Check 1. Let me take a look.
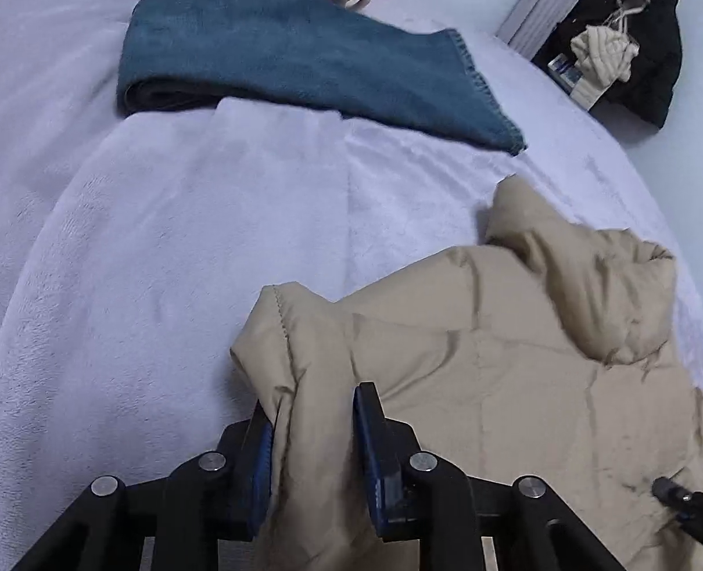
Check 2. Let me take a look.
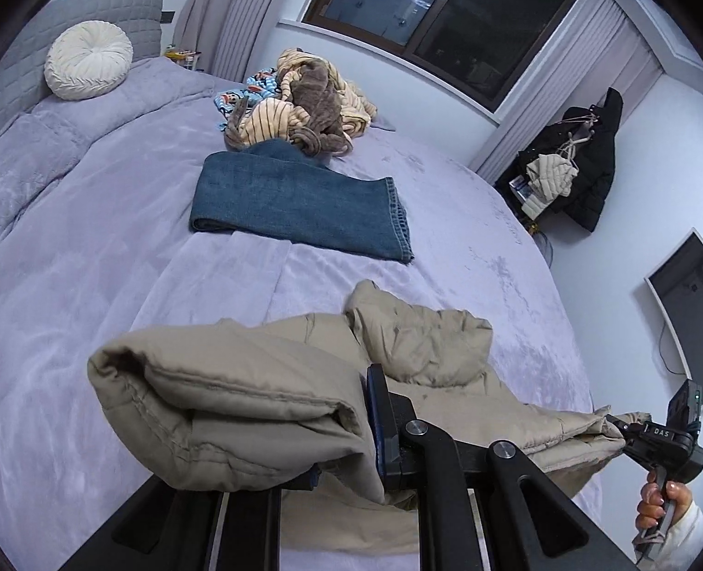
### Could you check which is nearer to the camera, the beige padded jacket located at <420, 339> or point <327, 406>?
point <327, 406>

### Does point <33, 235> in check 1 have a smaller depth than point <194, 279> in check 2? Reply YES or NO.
YES

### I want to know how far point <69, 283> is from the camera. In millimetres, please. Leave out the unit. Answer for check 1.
116

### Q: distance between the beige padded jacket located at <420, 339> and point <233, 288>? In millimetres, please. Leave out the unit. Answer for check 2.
269

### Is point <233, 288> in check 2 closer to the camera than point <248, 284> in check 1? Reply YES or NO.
NO

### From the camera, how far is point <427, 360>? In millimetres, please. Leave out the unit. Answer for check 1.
139

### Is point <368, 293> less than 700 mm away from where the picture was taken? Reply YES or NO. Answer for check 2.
YES

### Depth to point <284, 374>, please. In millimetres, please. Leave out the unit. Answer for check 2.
68

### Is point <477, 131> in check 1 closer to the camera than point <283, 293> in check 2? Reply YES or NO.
YES

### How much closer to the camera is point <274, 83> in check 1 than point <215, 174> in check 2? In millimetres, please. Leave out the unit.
215

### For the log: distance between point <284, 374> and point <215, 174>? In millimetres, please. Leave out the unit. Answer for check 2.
509

